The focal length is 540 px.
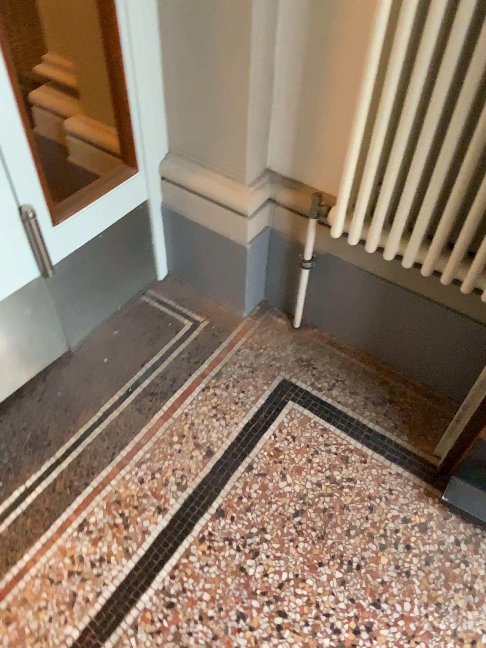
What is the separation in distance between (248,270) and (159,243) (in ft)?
1.01

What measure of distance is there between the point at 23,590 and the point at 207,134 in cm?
114

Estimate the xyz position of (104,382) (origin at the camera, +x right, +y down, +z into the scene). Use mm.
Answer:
(-387, 182, 1503)

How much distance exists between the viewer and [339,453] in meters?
1.38

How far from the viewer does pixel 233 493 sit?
1302mm

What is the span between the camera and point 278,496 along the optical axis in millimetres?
1301

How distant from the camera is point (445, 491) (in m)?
1.28

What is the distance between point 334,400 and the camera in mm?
1489

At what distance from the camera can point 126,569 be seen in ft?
3.87

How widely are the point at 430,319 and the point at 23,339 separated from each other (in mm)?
1041

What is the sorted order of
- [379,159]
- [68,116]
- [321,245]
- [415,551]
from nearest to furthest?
1. [379,159]
2. [415,551]
3. [321,245]
4. [68,116]

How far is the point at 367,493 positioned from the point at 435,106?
2.90ft

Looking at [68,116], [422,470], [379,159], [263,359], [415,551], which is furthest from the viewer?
[68,116]

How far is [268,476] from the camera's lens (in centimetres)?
133

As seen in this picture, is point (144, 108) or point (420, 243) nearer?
point (420, 243)

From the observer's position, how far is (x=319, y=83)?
1212 mm

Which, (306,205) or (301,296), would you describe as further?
(301,296)

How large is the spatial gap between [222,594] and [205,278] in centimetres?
90

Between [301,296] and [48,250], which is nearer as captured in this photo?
[48,250]

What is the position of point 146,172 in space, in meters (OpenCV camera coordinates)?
(-0.26, -0.39, 1.46)

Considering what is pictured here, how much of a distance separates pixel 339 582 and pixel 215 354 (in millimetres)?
685

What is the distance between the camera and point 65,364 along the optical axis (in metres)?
1.53

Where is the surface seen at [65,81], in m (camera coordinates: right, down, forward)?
(-0.55, -0.73, 1.67)
